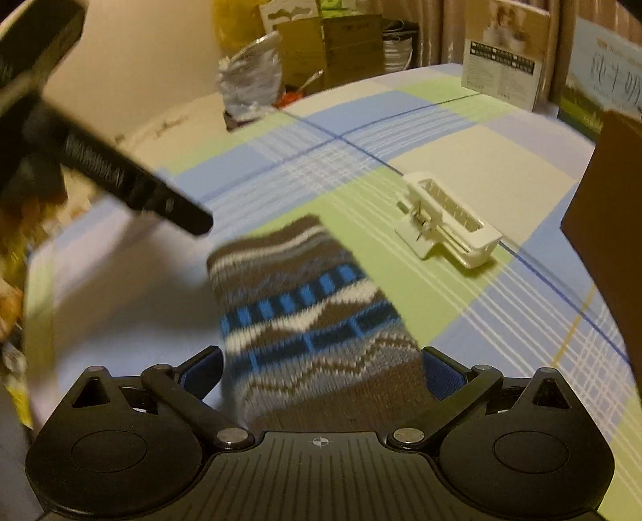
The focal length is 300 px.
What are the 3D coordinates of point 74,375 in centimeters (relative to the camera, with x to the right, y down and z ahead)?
(-18.2, 7.3, 15.9)

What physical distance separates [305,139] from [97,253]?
0.249 m

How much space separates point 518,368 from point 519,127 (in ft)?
1.133

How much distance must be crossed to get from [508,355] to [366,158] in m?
0.213

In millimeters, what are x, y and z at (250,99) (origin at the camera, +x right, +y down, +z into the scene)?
(-247, -633, 912)

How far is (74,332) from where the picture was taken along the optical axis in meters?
0.182

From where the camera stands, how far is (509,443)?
0.156ft

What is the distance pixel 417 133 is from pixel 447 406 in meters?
0.309

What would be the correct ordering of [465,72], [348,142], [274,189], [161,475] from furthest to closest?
[465,72], [348,142], [274,189], [161,475]

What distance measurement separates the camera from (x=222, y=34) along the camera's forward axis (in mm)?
1053

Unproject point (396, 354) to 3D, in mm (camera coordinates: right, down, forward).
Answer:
(33, 33, 123)

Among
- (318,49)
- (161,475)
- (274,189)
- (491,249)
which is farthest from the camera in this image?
(318,49)

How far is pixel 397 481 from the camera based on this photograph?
0.044 meters

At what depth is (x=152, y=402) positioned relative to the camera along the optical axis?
0.073 metres

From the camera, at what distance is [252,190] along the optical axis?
0.844ft

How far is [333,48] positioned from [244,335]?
1101 millimetres

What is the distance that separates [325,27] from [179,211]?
102.6 cm

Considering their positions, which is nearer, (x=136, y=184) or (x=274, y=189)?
(x=136, y=184)

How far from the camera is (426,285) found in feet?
0.599

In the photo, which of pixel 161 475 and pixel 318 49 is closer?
pixel 161 475

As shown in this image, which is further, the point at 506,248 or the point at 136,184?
the point at 506,248

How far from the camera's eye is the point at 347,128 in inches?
12.35

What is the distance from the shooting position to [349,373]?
11.7cm
